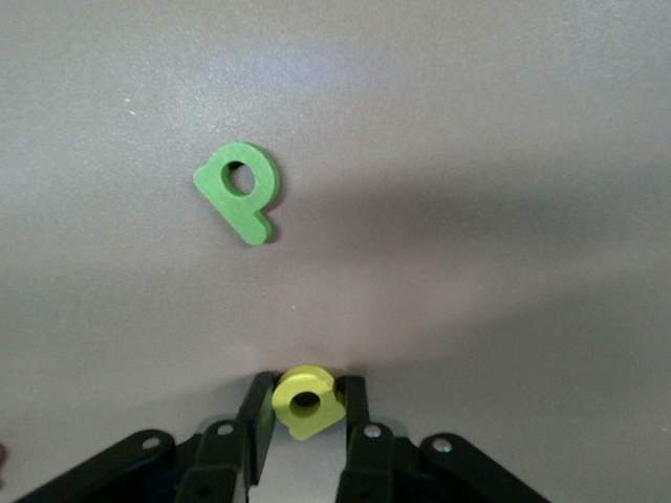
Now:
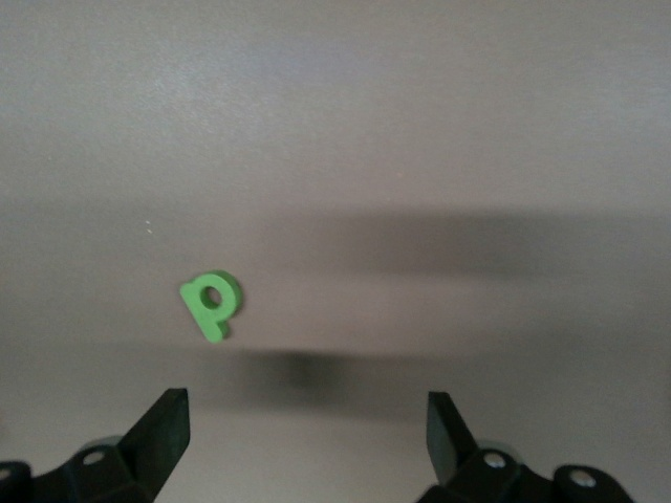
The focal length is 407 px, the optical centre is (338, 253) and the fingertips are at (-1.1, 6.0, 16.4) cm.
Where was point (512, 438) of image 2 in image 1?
out of view
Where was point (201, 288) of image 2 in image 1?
[223, 167]
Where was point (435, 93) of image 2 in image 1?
out of view
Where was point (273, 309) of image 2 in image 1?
[327, 182]
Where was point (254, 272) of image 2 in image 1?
[287, 139]
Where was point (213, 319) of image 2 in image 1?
[249, 210]
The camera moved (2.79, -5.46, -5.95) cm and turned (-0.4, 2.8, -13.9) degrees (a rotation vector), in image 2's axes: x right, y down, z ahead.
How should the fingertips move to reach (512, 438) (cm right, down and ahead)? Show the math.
Same point in image 1: out of view, so can't triangulate
Depth ≈ 20.9 cm
Right of the camera = (x - centre x) * depth / focal length = (512 - 338) * 20.9 / 407 = 8.9 cm
Down from the camera = (y - centre y) * depth / focal length = (438 - 253) * 20.9 / 407 = 9.5 cm
From the fingertips = (right, down, depth) - fingertips = (8.9, 9.5, 20.9) - (-1.1, 6.0, 16.4) = (10.0, 3.5, 4.5) cm
Would the fingertips close on that exact spot? no
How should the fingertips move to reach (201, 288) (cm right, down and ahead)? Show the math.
Same point in image 1: (223, 167)
Lens distortion: small
Corrected for the turn = (223, 167) rotated by (0.4, -2.8, 13.9) degrees = (226, 135)
Disparity in y = 135 - 288 = -153 px
Pixels from centre = 135 - 253 = -118 px
Depth = (focal length * move down - pixels from centre * move ahead) / disparity = (407 * (-5.46) - (-118) * (-5.95)) / (-153) = (-2222.22 - 702.1) / (-153) = -2924.32 / (-153) = 19.1 cm
Right of the camera = (x - centre x) * depth / focal length = (201 - 338) * 19.1 / 407 = -6.4 cm
Down from the camera = (y - centre y) * depth / focal length = (288 - 253) * 19.1 / 407 = 1.6 cm
From the fingertips = (right, down, depth) - fingertips = (-6.4, 1.6, 19.1) - (-1.1, 6.0, 16.4) = (-5.3, -4.4, 2.7) cm
Would the fingertips close on that exact spot? no
